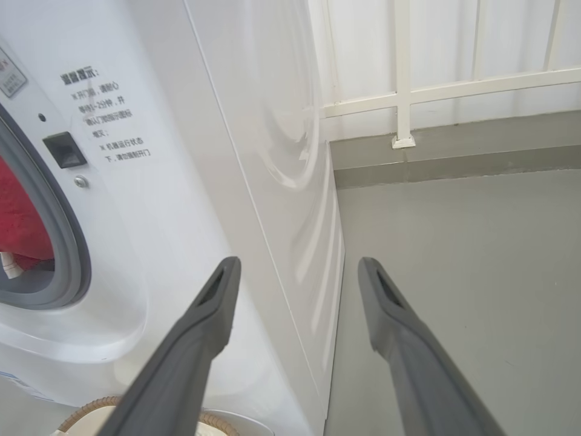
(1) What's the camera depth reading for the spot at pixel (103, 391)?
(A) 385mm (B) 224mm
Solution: (A) 385mm
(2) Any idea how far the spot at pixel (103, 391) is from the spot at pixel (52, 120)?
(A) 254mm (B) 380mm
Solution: (B) 380mm
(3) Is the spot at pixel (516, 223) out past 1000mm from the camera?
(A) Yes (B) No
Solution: (B) No
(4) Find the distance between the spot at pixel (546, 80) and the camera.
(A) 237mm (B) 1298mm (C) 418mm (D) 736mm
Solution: (D) 736mm
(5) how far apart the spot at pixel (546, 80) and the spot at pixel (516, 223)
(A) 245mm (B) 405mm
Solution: (B) 405mm
